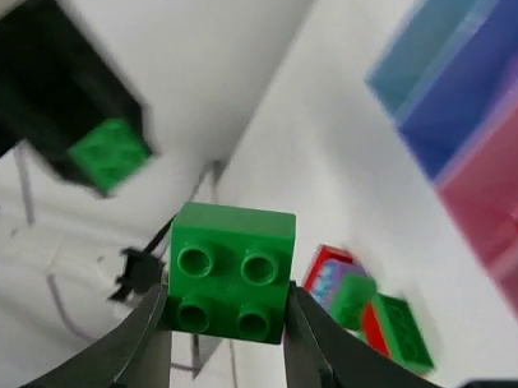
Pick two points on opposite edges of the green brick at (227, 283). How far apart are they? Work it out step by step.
Physical size ≈ 3.4 cm
Edge pixels: (222, 336), (236, 206)
Apparent size = √((236 − 222)² + (336 − 206)²) = 131 px
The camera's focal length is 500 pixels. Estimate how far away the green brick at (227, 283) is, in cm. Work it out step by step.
Distance from the camera = focal length × physical size / apparent size = 500 × 3.4 / 131 = 13.0 cm
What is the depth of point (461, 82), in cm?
34.7
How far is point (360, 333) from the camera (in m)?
0.436
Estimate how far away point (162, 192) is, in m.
1.110
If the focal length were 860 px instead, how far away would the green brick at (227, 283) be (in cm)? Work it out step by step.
Distance from the camera = focal length × physical size / apparent size = 860 × 3.4 / 131 = 22.3 cm
